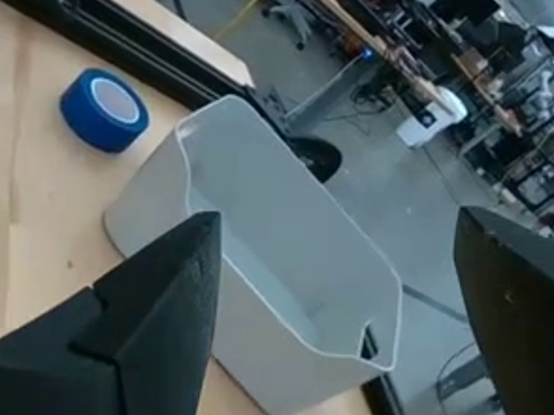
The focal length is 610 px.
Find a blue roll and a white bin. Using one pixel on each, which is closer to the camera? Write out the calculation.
Blue roll: at (106, 114), depth ≈ 41.9 cm
White bin: at (309, 283), depth ≈ 48.6 cm
Compare the depths: 41.9 < 48.6
Answer: blue roll
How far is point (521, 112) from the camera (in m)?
4.406
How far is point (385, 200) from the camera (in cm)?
367.9
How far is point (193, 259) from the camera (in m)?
0.084
